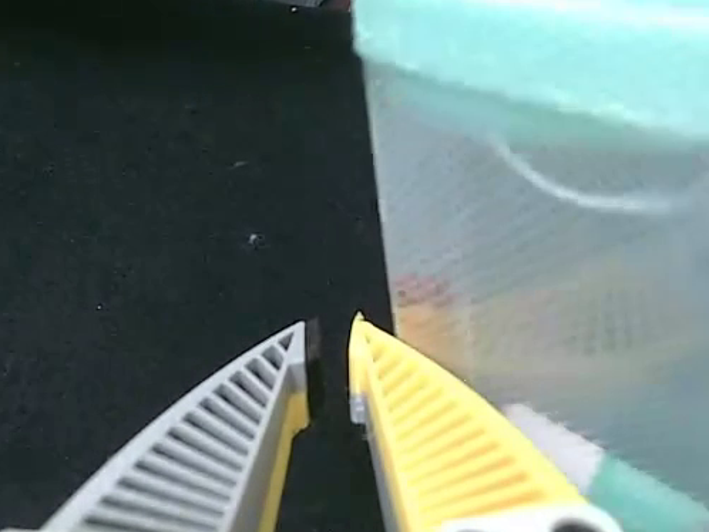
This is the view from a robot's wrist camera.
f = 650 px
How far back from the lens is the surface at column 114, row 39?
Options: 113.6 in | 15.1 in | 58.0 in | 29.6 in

15.1 in

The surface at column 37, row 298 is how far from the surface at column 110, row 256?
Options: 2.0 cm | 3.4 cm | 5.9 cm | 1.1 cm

3.4 cm

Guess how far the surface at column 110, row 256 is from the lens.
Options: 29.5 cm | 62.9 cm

29.5 cm

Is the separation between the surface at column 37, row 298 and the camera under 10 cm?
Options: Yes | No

No

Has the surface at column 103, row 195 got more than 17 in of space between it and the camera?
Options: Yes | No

No

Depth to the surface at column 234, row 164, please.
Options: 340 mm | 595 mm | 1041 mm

340 mm

